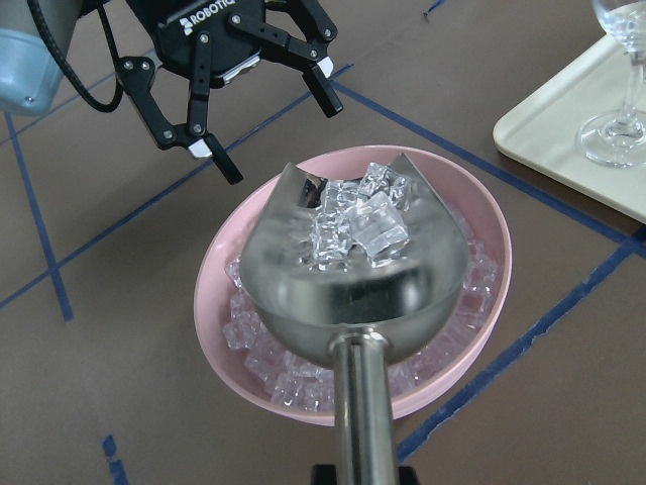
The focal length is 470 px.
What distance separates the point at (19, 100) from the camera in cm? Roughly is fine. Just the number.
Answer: 29
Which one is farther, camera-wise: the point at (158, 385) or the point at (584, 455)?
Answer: point at (158, 385)
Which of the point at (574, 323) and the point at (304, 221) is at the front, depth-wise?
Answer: point at (304, 221)
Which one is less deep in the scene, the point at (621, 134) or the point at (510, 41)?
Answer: point at (621, 134)
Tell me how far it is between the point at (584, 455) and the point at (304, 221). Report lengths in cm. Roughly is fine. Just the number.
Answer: 22
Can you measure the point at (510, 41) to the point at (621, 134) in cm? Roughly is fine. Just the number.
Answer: 20
